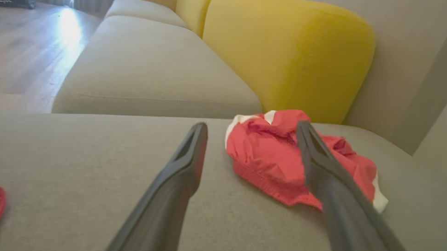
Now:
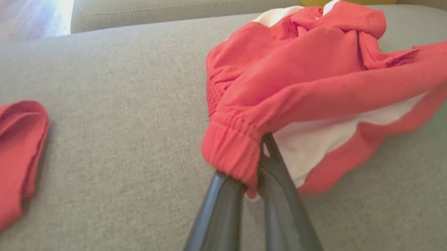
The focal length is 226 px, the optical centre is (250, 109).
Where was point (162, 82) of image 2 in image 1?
[109, 182]
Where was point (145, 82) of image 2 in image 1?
[95, 180]
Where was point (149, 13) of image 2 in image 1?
[129, 101]
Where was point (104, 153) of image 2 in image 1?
[39, 243]
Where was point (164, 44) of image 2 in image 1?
[125, 144]
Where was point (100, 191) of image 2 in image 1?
out of view
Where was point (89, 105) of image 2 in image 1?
[42, 195]
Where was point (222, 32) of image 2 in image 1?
[178, 139]
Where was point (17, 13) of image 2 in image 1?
[11, 59]
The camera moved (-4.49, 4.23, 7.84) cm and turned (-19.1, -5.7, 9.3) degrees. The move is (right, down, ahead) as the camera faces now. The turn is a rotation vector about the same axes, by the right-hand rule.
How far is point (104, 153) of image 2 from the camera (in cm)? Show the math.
In image 1: (39, 243)
Lens distortion: too large to triangulate
Depth by eye: about 15.4 cm
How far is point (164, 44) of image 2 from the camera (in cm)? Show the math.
In image 1: (125, 144)
Lens distortion: small
Corrected for the turn = (125, 144) rotated by (19.1, 5.7, -9.3) degrees = (155, 85)
Disparity in y = 85 - 44 = 41 px
Pixels from centre = 85 - 109 = -24 px
Depth = (focal length * move down - pixels from centre * move ahead) / disparity = (226 * 4.23 - (-24) * 7.84) / 41 = (955.98 - (-188.16)) / 41 = 1144.14 / 41 = 27.9 cm
